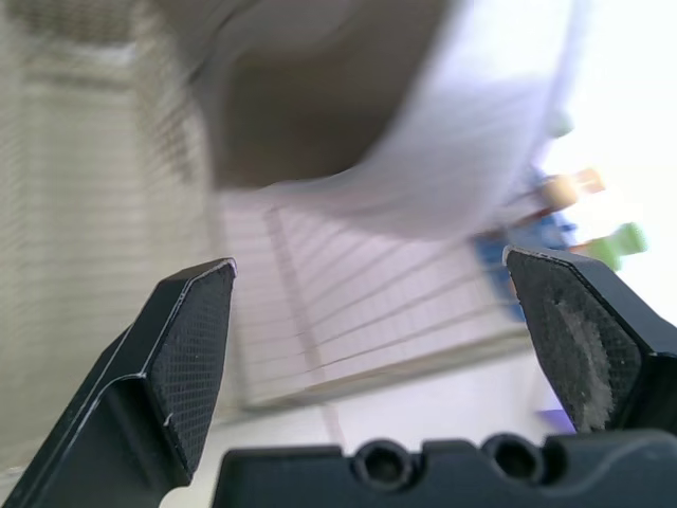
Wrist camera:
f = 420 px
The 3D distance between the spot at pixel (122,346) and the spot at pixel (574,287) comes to 0.078 metres.
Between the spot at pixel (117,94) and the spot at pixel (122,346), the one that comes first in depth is the spot at pixel (122,346).
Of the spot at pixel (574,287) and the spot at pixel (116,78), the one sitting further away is the spot at pixel (116,78).
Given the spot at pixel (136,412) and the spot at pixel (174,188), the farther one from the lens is the spot at pixel (174,188).
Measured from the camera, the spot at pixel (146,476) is 0.065 metres away.
